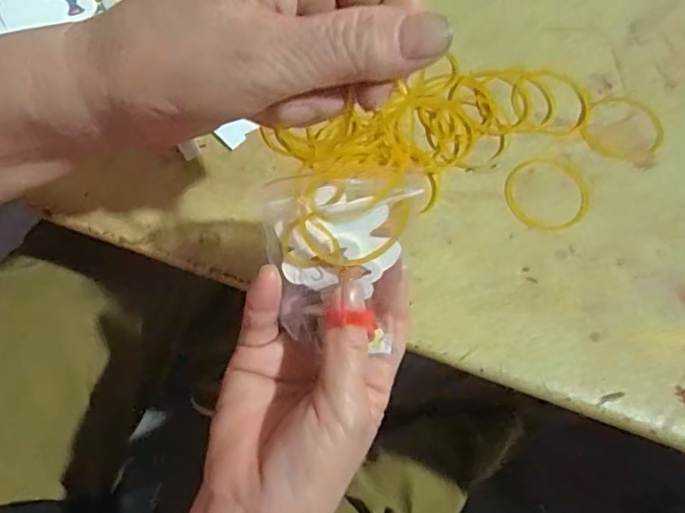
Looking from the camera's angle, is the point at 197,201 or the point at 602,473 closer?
the point at 197,201

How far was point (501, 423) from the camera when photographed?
0.631 meters

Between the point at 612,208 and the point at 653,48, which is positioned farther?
the point at 653,48

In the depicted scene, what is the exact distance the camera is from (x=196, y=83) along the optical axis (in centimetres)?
17.6

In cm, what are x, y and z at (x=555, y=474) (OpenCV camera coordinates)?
(34.2, 35.2, 93.3)

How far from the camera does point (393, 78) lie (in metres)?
0.187

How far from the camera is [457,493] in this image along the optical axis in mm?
593

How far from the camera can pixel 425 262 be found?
0.324 metres

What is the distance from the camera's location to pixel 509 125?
36.1 centimetres

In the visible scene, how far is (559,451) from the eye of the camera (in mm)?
931

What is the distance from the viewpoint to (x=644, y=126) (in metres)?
0.368

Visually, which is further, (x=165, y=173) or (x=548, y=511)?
(x=548, y=511)

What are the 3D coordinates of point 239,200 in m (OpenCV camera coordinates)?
(-0.061, -0.033, 0.329)

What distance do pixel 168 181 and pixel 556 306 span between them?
23.3 centimetres

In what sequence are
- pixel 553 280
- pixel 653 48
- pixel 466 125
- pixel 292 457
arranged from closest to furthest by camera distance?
1. pixel 292 457
2. pixel 553 280
3. pixel 466 125
4. pixel 653 48

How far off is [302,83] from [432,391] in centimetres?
52.2

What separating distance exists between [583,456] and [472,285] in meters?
0.737

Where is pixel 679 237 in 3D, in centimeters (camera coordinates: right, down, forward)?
(19.4, -1.1, 33.8)

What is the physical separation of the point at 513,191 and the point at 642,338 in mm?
106

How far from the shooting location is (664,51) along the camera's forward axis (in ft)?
1.290

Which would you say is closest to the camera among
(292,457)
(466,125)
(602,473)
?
(292,457)

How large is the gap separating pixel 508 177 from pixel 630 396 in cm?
13.8
